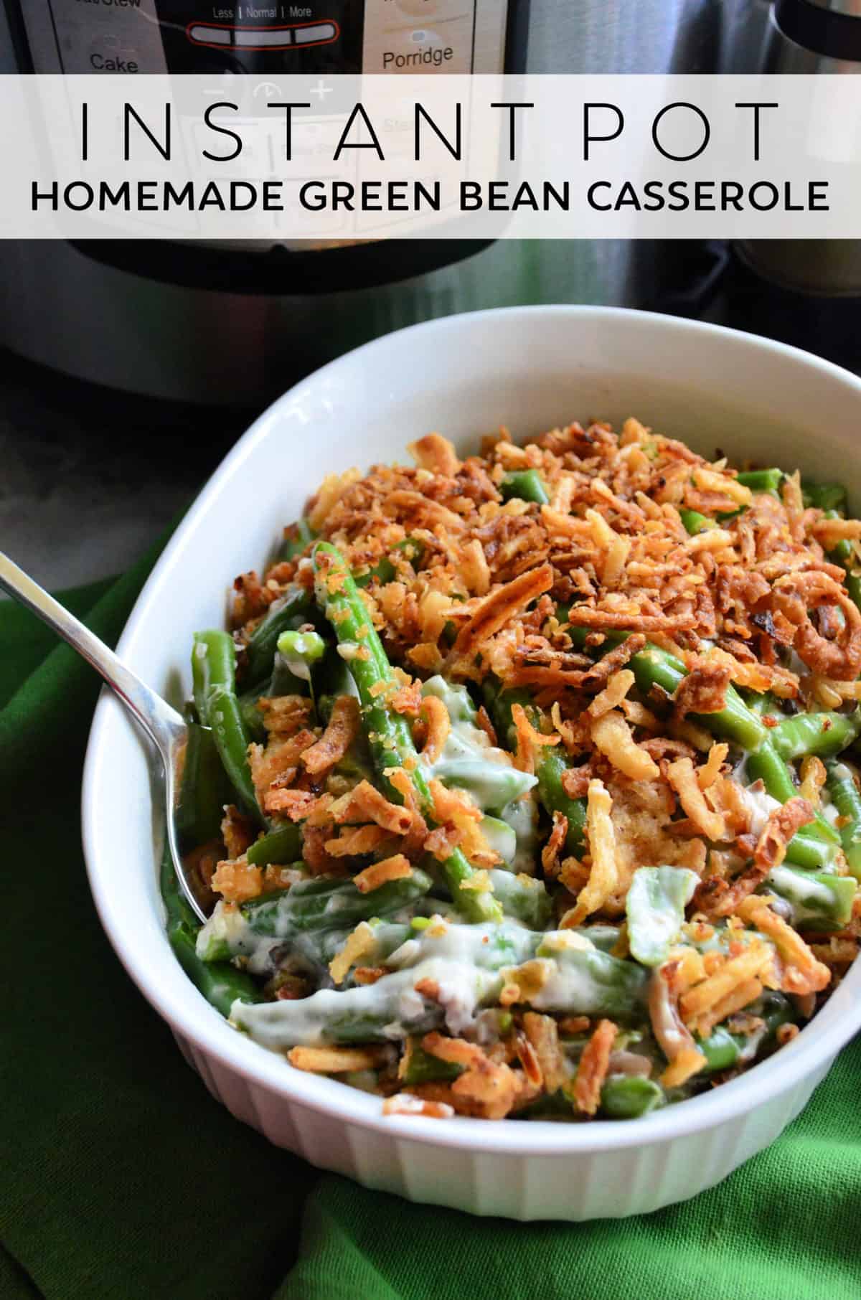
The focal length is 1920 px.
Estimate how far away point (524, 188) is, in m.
0.532
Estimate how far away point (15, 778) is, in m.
0.490
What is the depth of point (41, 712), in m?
0.496
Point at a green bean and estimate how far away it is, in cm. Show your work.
Position in the image: (382, 717)
Opposite edges: (318, 545), (473, 919)
Apparent size = √((473 - 318)² + (919 - 545)²) = 405 px
Actual size ≈ 9.2 cm
Distance = focal length · actual size / apparent size = 1920 · 9.2 / 405 = 43.6 cm
